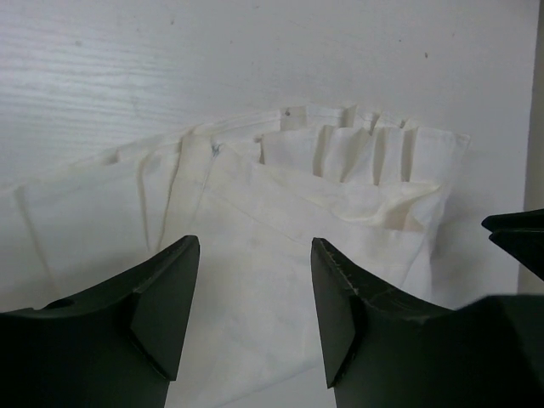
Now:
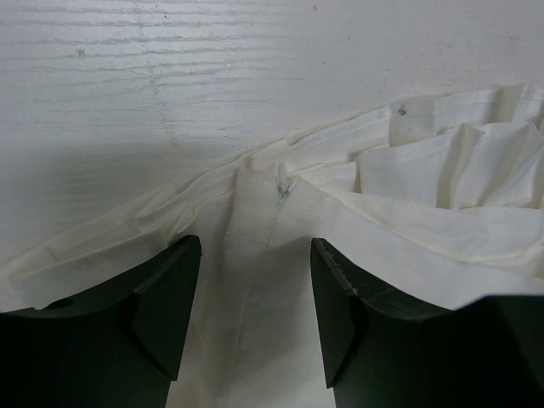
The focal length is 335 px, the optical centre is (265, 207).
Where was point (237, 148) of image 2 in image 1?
[183, 122]
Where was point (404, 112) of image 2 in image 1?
[288, 114]
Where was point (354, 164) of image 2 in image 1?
[259, 144]
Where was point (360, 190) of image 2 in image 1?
[264, 162]
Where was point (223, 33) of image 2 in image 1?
[176, 47]
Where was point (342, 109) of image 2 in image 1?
[250, 107]
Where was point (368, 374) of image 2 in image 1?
on the gripper
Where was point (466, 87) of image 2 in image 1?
[325, 105]
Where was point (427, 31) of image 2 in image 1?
[299, 67]
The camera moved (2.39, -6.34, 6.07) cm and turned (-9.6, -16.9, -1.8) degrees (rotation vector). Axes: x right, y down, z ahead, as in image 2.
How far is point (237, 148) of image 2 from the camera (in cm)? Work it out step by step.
Same point in image 1: (183, 122)
Lens distortion: small
Without the rotation = (183, 122) rotated by (9.6, 16.9, 1.8) degrees = (286, 61)
Shift in y = 61 - 148 = -87 px
Pixels from centre = 61 - 207 = -146 px
Depth = (focal length * move down - pixels from centre * move ahead) / shift = (335 * (-6.34) - (-146) * 6.07) / (-87) = (-2123.9 - (-886.22)) / (-87) = -1237.68 / (-87) = 14.2 cm
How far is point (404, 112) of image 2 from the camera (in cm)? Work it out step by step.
Same point in image 1: (288, 114)
Lens distortion: small
Without the rotation = (288, 114) rotated by (9.6, 16.9, 1.8) degrees = (402, 43)
Shift in y = 43 - 112 = -69 px
Pixels from centre = 43 - 207 = -164 px
Depth = (focal length * move down - pixels from centre * move ahead) / shift = (335 * (-6.34) - (-164) * 6.07) / (-69) = (-2123.9 - (-995.48)) / (-69) = -1128.42 / (-69) = 16.4 cm
